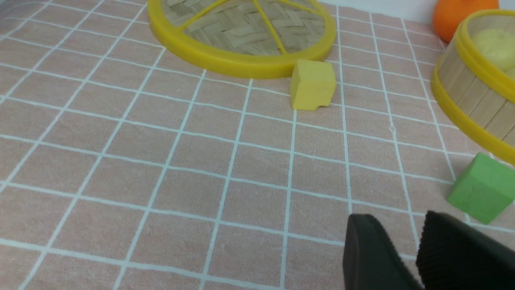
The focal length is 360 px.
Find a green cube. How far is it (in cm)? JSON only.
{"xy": [483, 187], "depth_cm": 27.5}
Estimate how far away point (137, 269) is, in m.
0.22
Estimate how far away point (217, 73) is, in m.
0.37
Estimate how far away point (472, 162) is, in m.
0.29
